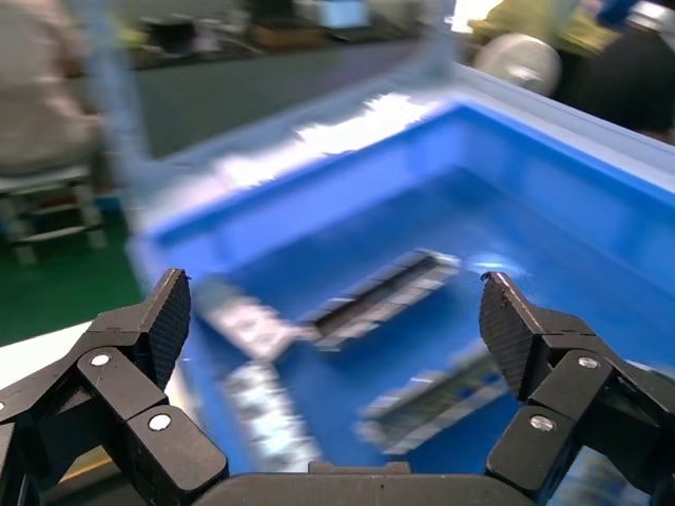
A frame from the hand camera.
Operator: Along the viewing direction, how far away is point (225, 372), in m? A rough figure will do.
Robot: About 0.34m.
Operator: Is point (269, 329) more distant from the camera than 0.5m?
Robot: No.
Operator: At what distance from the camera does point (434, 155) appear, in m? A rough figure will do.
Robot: It's about 0.50m away.
